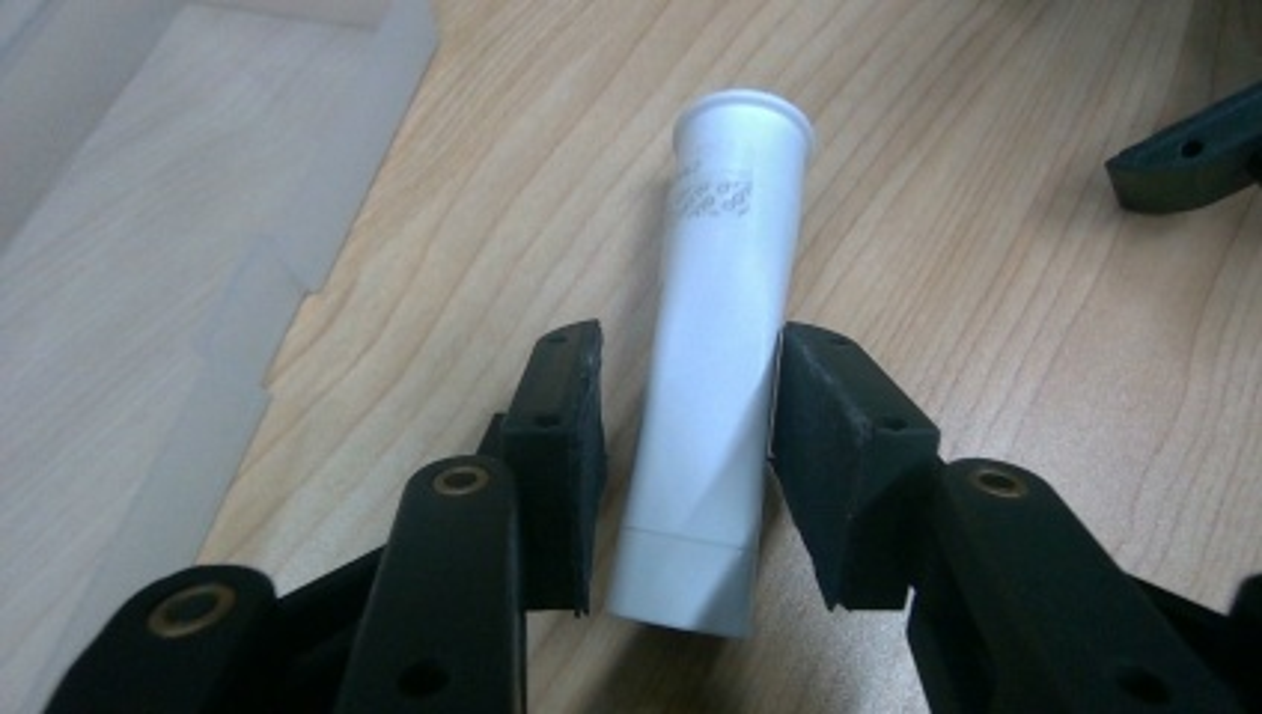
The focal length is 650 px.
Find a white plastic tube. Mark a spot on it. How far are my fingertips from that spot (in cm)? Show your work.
Where the fingertips would meet: pixel (686, 400), depth ≈ 11.4 cm
White plastic tube: pixel (686, 563), depth ≈ 8.2 cm
Ahead = object depth - fingertip depth = 8.2 - 11.4 = -3.2 cm
Right of the fingertips ≈ -0.3 cm
Down from the fingertips ≈ 1.9 cm
Total distance = √(ahead² + right² + down²) = √((-3.2)² + (-0.3)² + 1.9²) = 3.7 cm
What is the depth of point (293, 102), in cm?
14.7
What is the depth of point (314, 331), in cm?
12.4
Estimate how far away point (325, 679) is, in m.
0.061
